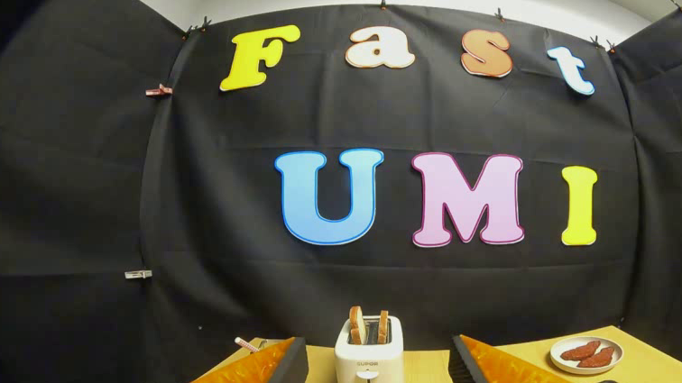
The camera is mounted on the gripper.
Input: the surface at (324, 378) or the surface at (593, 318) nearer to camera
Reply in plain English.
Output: I'd say the surface at (324, 378).
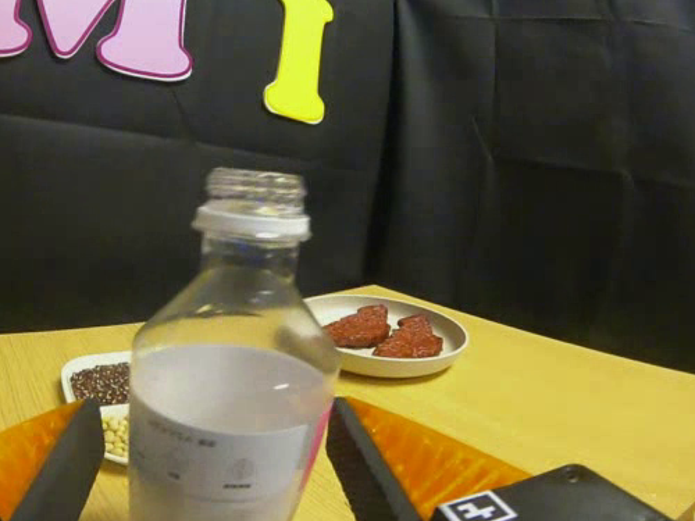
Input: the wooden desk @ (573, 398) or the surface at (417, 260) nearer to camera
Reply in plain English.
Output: I'd say the wooden desk @ (573, 398).
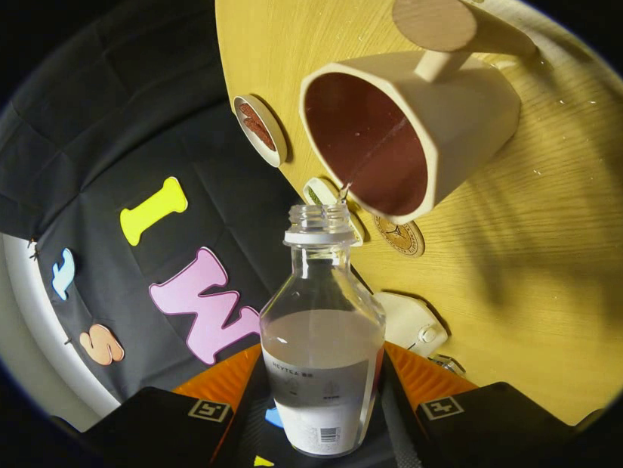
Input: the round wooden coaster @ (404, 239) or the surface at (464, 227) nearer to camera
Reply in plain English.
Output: I'd say the surface at (464, 227).
